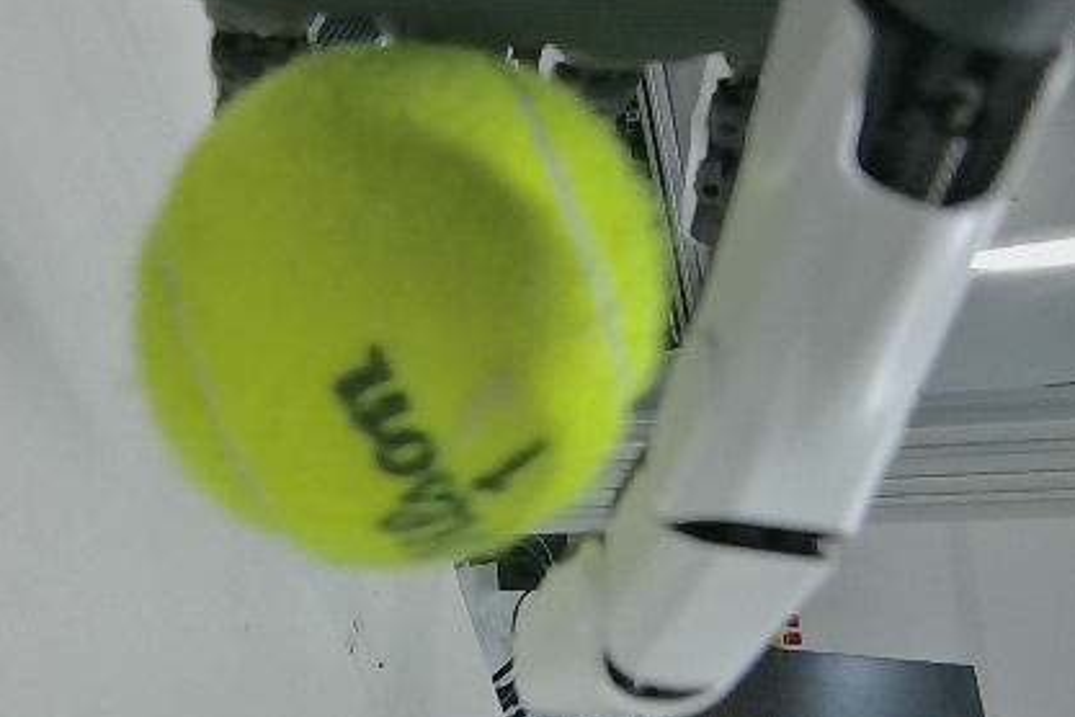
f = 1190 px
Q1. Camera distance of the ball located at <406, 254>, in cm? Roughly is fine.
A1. 11 cm.

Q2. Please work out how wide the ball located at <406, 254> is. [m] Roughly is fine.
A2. 0.05 m.

